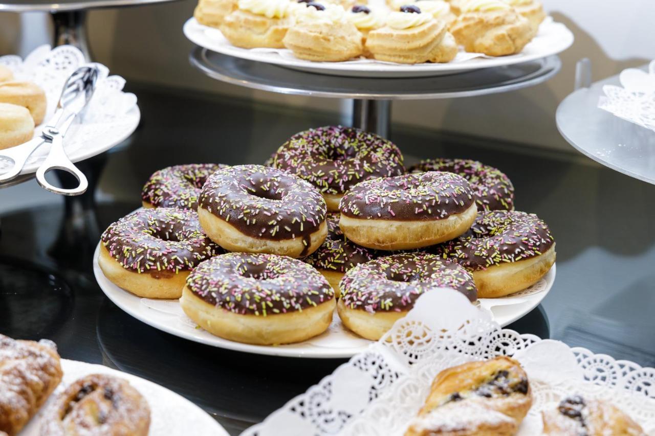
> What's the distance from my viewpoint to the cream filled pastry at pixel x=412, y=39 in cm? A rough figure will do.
86 centimetres
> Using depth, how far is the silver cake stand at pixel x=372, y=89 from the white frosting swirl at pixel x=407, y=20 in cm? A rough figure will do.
6 centimetres
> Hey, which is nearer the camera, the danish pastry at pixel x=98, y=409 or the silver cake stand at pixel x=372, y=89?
The danish pastry
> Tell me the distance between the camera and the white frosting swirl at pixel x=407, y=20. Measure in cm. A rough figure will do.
87 centimetres
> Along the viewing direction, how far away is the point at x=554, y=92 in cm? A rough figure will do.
105 centimetres
